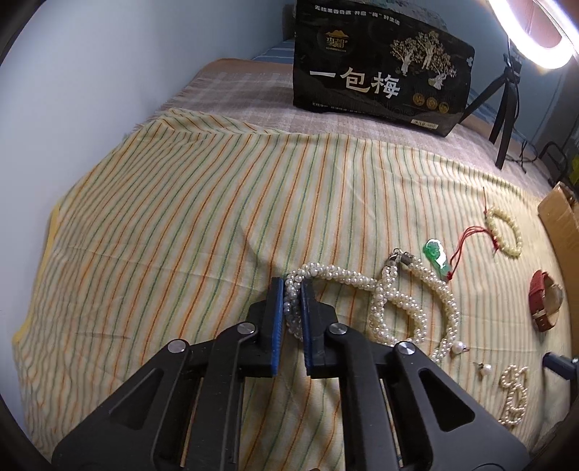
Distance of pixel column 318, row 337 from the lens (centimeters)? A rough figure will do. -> 7
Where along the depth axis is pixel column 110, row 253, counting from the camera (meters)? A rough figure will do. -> 0.12
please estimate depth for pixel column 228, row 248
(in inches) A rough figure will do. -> 5
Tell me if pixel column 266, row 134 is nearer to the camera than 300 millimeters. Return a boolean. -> True
